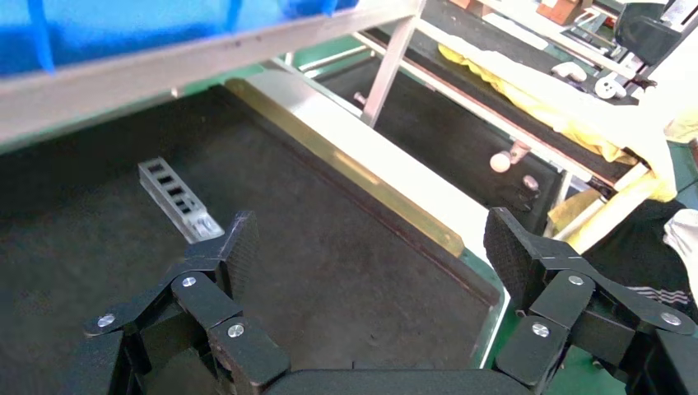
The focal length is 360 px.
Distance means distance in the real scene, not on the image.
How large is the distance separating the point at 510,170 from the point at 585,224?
608 millimetres

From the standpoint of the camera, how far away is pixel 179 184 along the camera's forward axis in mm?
392

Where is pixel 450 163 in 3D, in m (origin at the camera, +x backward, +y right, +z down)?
(-1.400, 0.394, -0.151)

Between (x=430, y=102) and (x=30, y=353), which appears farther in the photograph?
(x=430, y=102)

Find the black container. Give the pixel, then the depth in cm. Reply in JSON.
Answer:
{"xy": [346, 279], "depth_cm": 40.7}

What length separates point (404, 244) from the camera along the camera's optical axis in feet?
1.540

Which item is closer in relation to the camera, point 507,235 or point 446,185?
point 507,235

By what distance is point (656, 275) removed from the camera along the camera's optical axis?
3.335 ft

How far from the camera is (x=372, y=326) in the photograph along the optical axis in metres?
0.384

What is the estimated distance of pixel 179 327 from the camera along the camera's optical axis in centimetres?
10.2

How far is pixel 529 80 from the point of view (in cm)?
94.4

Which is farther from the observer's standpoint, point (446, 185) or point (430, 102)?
point (430, 102)

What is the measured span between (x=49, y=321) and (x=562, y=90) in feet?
3.639

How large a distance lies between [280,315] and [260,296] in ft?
0.091

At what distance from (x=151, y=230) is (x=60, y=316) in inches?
4.09

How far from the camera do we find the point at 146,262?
0.342 m

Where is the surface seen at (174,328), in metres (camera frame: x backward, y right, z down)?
(-0.101, -0.050, 0.036)

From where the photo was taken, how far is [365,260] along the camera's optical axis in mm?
433
